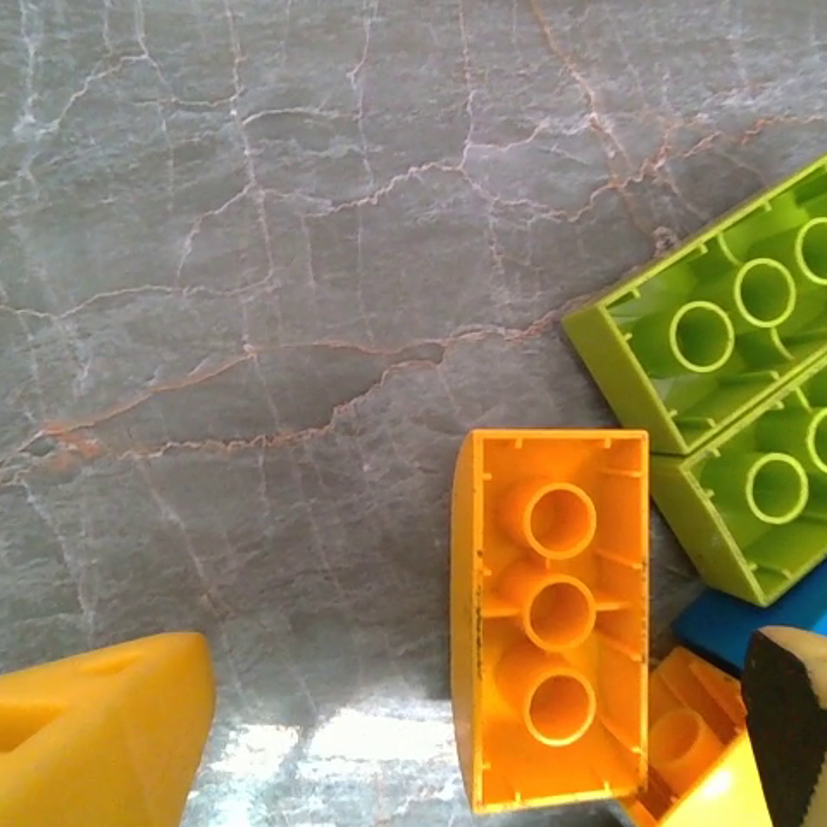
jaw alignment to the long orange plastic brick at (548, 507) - 0.6 inches to the right and 0.1 inches up
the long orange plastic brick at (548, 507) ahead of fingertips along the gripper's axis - 1.4 inches
